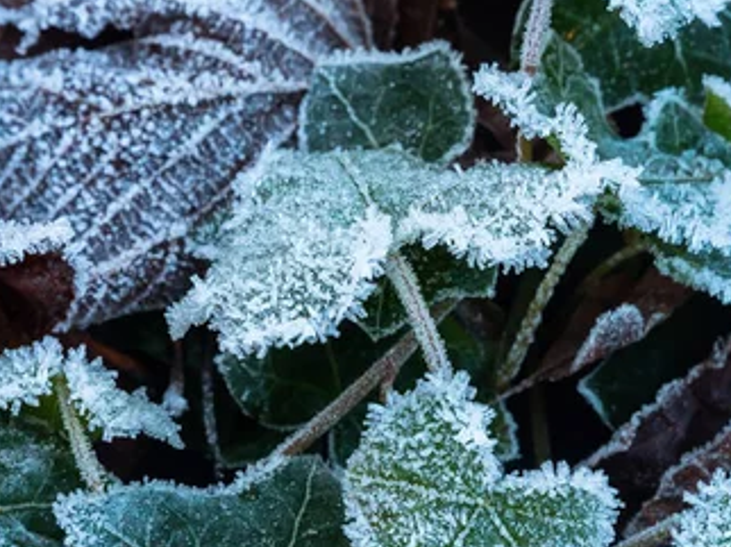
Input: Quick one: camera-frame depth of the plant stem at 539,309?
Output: The distance from the camera to the plant stem at 539,309 is 30.6 cm.
